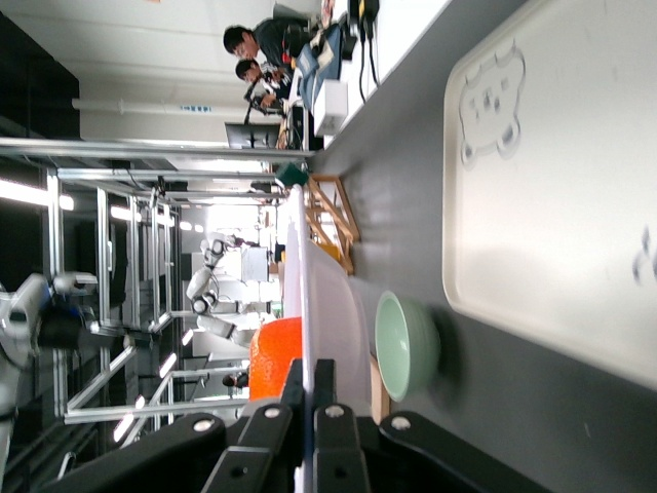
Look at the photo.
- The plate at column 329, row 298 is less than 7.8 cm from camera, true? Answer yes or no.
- no
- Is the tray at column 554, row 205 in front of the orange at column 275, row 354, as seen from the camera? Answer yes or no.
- no
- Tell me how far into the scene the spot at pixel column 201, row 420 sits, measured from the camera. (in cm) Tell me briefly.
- It's about 11.1 cm away.
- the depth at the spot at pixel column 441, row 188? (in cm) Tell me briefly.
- I'd estimate 49.6 cm.
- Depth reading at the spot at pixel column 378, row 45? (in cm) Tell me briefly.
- That's 80.1 cm.
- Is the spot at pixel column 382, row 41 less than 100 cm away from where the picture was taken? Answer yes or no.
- yes
